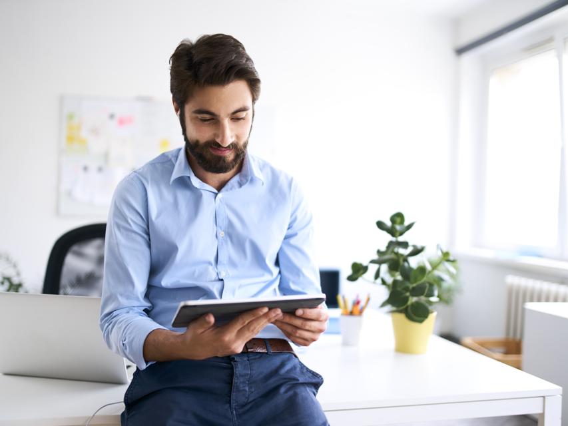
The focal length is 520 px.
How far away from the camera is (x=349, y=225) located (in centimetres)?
418

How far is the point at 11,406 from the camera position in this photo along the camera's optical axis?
3.57 ft

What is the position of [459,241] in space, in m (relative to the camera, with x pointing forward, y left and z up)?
(4.31, -1.44, -0.23)

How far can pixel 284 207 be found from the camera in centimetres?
142

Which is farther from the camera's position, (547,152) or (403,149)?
(403,149)

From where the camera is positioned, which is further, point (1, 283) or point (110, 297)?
point (1, 283)

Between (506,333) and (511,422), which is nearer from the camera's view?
(511,422)

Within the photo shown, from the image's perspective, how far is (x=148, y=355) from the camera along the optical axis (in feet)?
3.61

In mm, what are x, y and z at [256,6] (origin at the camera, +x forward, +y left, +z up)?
(3976, 213, 1574)

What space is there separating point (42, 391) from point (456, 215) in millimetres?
3727

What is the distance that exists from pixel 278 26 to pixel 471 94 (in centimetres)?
168

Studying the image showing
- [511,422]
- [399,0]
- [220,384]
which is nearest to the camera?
[220,384]

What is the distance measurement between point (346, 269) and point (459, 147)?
1384 millimetres

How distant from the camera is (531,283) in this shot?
332 cm

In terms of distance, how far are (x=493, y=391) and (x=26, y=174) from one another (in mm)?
3433

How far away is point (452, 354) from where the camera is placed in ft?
5.05

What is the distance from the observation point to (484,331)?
3.97 m

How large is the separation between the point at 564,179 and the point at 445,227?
3.83ft

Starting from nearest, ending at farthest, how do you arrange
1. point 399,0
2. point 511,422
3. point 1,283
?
point 511,422, point 1,283, point 399,0

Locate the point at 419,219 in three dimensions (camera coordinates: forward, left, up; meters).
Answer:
(4.34, -1.12, -0.05)

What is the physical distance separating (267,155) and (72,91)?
1478mm

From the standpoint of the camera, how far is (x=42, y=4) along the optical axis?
12.0 feet

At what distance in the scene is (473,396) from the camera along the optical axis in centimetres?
121
